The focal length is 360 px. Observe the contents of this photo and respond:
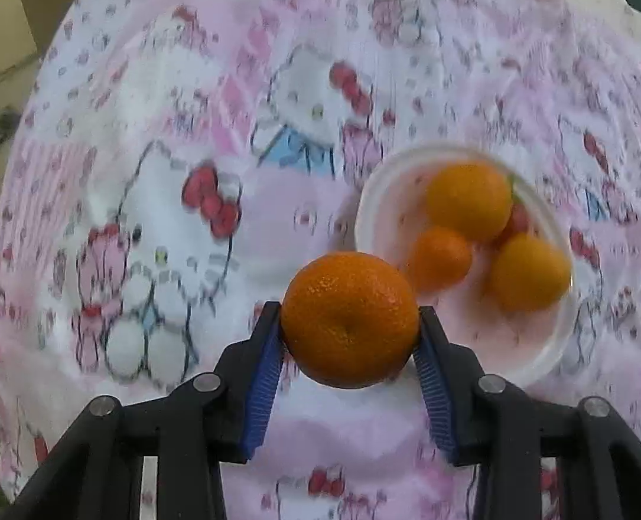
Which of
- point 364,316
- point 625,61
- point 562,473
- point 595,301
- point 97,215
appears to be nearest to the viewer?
point 562,473

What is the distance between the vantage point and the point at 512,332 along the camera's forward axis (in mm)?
246

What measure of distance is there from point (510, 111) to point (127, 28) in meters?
0.386

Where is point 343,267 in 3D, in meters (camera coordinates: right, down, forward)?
(0.007, 0.002, 0.111)

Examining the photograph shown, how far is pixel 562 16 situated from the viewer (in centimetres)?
38.4

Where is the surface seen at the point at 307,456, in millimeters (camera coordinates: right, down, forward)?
(-9, 111, 183)

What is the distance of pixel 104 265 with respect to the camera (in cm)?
17.8

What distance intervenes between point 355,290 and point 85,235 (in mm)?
169

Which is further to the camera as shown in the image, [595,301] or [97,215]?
[595,301]

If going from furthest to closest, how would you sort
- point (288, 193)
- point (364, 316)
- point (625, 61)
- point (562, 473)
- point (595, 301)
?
point (625, 61) > point (595, 301) > point (288, 193) > point (364, 316) > point (562, 473)

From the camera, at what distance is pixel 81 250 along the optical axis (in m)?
0.181

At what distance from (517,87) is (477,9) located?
0.144m

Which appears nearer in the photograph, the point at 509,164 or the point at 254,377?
the point at 254,377

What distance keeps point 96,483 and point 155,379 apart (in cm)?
12.8

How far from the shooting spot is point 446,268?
0.712 feet

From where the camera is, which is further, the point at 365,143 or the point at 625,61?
the point at 625,61

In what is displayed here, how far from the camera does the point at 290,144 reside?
0.240 meters

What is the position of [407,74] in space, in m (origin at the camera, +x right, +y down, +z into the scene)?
(0.079, -0.170, 0.296)

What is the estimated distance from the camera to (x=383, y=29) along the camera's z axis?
0.317m

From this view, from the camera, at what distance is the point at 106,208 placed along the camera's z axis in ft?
0.611

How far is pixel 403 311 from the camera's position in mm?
108

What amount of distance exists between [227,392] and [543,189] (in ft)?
1.084

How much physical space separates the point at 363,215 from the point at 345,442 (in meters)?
0.139
